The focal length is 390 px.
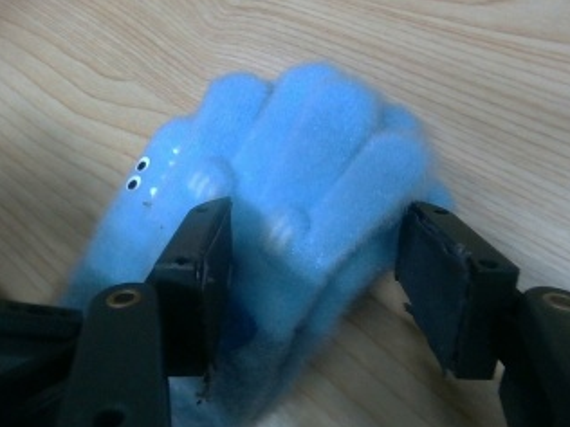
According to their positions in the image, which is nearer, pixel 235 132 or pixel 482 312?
pixel 482 312

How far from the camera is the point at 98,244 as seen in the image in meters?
0.10

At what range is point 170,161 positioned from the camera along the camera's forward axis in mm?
100

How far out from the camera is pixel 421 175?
8.6 centimetres

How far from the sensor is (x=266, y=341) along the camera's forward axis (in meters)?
0.09

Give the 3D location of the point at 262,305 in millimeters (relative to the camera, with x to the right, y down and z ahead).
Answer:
(-5, 20, 87)

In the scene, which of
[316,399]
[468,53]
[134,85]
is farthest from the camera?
[134,85]

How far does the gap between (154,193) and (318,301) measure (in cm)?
4.9

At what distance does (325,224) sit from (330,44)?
0.08 metres

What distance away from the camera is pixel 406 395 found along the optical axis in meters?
0.10

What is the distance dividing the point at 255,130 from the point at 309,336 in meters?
0.06

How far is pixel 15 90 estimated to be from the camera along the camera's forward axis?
16.5 cm

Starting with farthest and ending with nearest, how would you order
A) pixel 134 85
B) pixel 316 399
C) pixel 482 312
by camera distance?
pixel 134 85 → pixel 316 399 → pixel 482 312

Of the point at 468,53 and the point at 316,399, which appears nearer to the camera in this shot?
the point at 316,399

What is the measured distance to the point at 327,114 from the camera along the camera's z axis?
4.04 inches

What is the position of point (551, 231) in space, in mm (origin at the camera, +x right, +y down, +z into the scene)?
(70, 5, 105)

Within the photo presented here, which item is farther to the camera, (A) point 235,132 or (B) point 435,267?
(A) point 235,132

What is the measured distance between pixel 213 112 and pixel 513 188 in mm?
85

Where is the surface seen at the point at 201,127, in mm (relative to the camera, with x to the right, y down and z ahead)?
(-22, -22, 101)

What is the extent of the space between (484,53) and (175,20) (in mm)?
116

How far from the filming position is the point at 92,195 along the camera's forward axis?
5.48 inches

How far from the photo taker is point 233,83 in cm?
11.3

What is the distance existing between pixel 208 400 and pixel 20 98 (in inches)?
6.05
